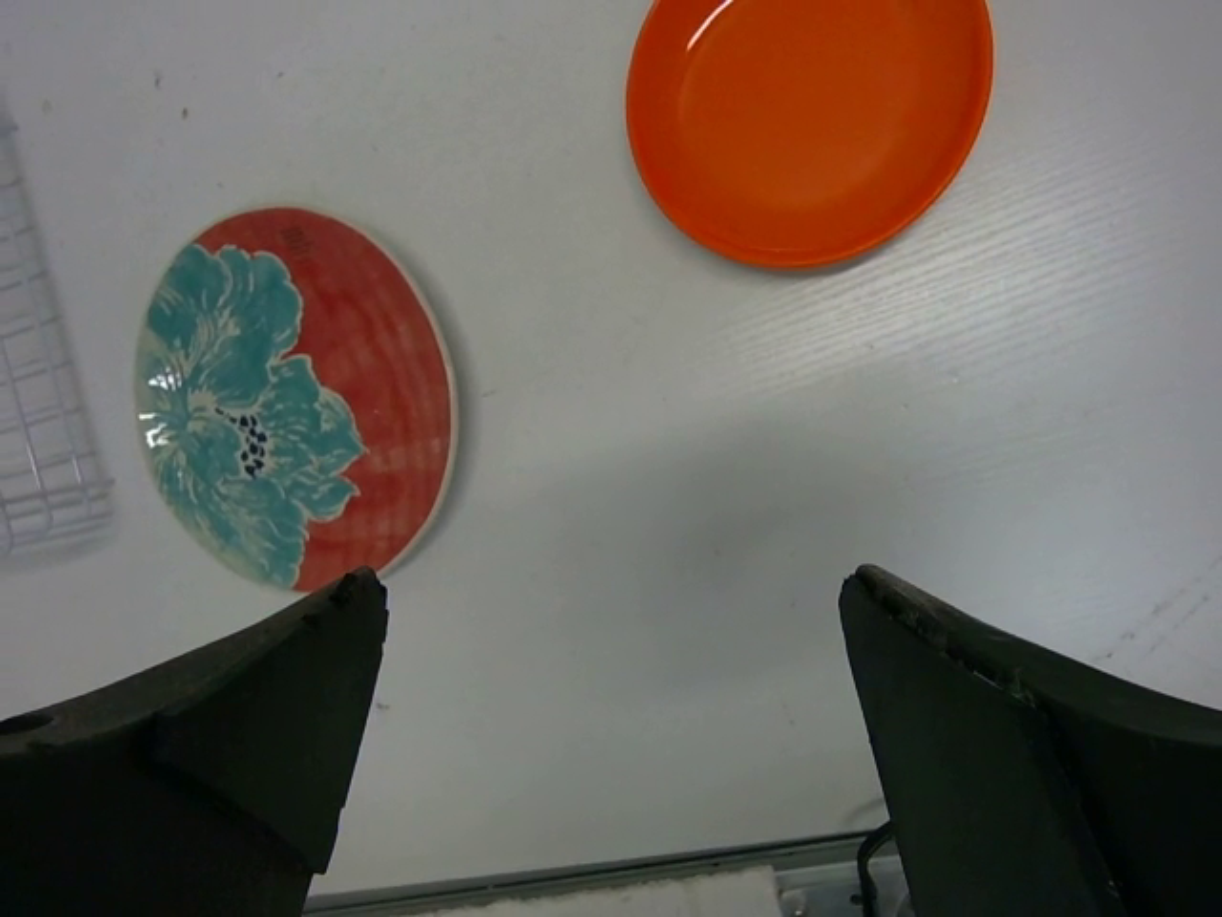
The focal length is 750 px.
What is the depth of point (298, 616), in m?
0.114
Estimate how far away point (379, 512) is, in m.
0.413
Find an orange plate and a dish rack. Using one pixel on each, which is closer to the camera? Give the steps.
Orange plate: pixel (799, 128), depth ~ 32.7 cm
Dish rack: pixel (52, 482), depth ~ 50.7 cm
Depths: 32.7 < 50.7
Answer: orange plate
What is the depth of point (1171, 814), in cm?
6.0
